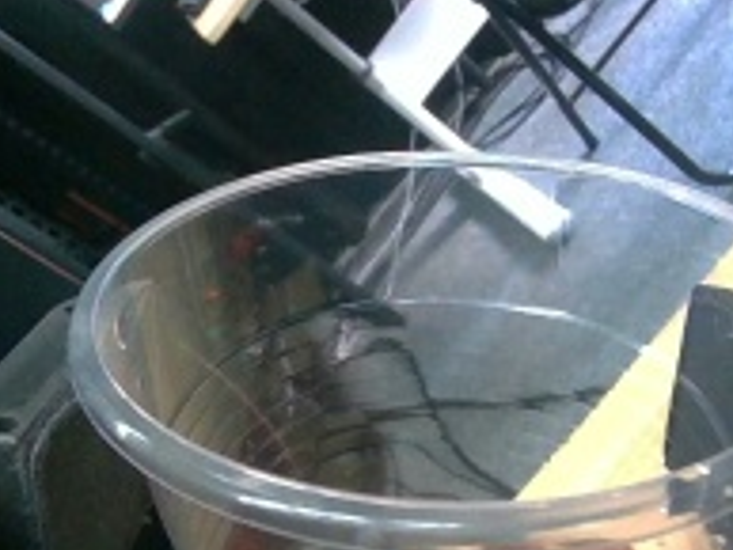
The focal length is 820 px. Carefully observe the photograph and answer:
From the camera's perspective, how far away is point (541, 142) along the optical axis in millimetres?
1771

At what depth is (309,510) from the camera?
2.37 inches

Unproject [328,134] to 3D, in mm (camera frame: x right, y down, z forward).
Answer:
(-93, -336, 1995)

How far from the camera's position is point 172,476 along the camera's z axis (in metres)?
0.065

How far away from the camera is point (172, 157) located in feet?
4.457

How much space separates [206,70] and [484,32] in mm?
695

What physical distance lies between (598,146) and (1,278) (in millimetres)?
1108

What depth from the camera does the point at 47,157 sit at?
176.8 cm

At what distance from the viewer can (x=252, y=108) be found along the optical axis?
1.912 metres

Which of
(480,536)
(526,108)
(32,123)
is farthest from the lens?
(526,108)

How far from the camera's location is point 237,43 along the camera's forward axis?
1.839 meters

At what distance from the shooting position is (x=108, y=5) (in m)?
1.494

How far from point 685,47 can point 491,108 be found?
1.748ft

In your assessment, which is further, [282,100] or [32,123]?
[282,100]

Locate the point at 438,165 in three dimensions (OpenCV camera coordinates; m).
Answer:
(0.010, -0.016, 0.119)

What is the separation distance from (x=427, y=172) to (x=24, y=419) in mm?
68

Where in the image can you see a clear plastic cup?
(461, 468)
